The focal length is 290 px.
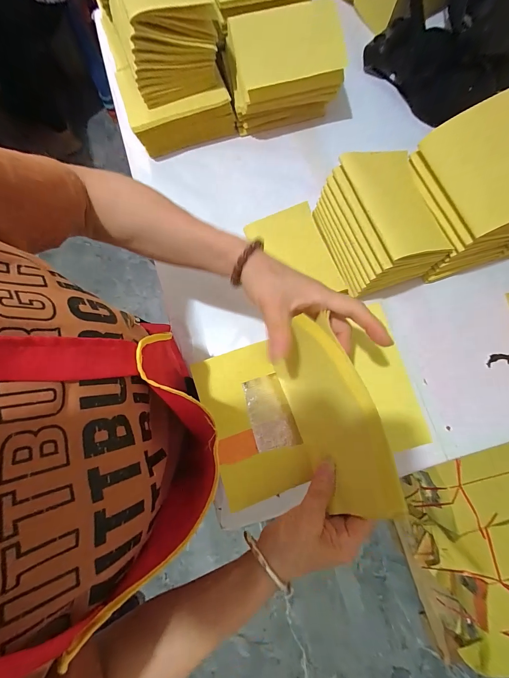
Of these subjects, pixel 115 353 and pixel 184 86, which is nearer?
pixel 115 353

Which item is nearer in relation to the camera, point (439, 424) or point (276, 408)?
point (276, 408)

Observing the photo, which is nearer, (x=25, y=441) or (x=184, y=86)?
(x=25, y=441)

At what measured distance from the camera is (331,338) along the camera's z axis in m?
0.234

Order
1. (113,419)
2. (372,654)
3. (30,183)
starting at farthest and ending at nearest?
1. (372,654)
2. (30,183)
3. (113,419)

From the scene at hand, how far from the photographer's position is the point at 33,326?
6.35 inches

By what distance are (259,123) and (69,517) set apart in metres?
0.611

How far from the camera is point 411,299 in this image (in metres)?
0.458

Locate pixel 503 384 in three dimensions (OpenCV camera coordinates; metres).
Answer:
(0.363, 0.066, 0.429)

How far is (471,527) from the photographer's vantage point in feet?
2.579

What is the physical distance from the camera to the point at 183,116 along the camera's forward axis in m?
0.479

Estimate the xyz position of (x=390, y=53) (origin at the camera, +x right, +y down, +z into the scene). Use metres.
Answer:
(0.245, -0.514, 0.529)

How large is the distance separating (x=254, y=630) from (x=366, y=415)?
1441 millimetres

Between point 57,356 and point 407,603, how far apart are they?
1.578m

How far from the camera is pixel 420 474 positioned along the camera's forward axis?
0.900 metres

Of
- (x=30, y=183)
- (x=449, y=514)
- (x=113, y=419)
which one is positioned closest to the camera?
(x=113, y=419)

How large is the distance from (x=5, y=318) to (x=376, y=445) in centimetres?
24.0

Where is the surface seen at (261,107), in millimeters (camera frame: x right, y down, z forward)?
(12, -380, 482)

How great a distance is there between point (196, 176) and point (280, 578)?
23.32 inches

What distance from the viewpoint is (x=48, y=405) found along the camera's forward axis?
0.157 meters

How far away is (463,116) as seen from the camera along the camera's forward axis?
376mm

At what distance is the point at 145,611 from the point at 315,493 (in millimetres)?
194

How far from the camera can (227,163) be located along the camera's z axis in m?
0.530
